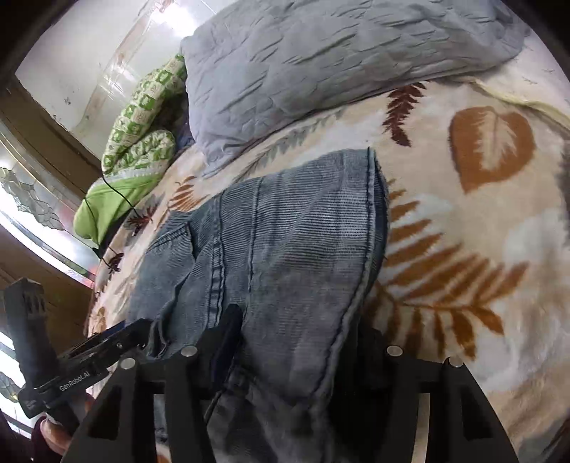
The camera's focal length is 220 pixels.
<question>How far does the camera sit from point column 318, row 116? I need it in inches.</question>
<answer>10.2 inches</answer>
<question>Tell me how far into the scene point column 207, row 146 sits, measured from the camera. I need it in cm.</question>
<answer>32.6 centimeters</answer>
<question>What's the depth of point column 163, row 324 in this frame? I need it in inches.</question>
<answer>5.5 inches</answer>
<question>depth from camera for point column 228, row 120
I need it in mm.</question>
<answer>279 millimeters</answer>
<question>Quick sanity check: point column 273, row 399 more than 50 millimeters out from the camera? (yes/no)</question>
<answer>Yes</answer>
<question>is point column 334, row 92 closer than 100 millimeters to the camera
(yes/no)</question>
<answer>No</answer>
